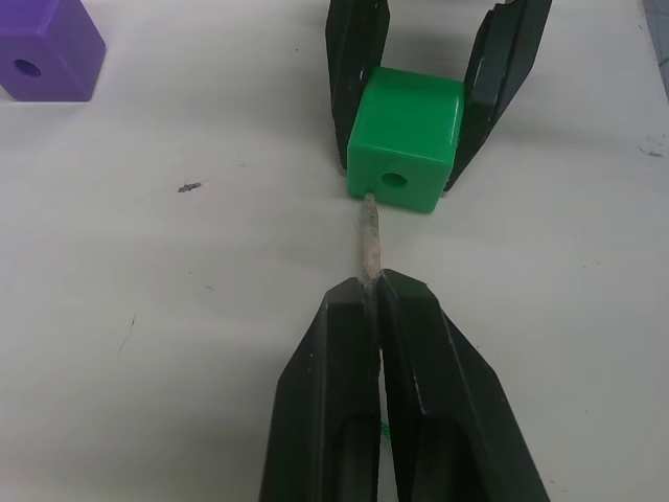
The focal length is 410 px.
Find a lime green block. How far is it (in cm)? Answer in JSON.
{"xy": [402, 141], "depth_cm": 10.8}
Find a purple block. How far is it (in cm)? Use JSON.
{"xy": [52, 44], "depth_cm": 13.2}
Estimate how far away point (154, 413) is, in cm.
10.3
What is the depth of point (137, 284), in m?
0.12
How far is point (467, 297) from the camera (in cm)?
11.6
